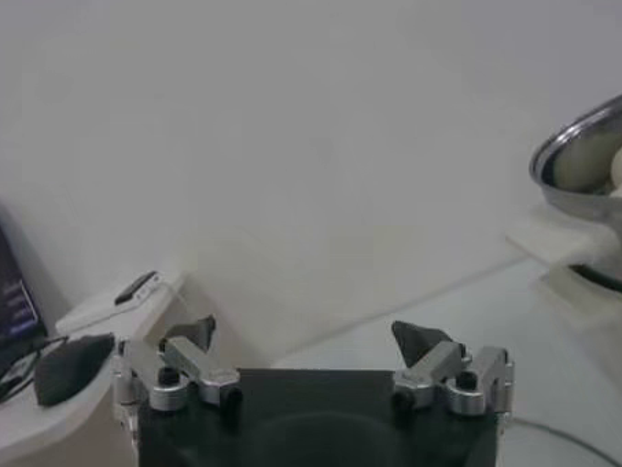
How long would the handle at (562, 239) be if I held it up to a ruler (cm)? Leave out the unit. 6.9
